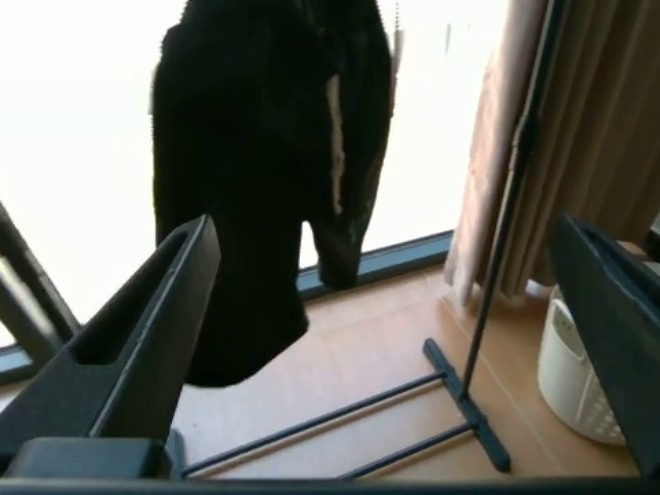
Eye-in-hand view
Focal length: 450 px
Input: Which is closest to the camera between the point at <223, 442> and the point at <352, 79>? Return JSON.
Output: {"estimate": "point at <352, 79>"}
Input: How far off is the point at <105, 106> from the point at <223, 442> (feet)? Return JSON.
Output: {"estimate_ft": 3.0}
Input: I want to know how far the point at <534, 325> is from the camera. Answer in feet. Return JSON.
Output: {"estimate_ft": 4.7}
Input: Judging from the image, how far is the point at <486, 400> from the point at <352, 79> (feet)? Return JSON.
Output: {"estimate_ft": 3.3}
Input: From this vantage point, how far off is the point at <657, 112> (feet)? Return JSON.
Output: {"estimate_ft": 4.1}
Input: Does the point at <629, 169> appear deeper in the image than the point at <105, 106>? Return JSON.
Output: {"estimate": true}
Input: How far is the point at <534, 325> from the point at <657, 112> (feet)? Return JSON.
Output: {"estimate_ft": 2.4}
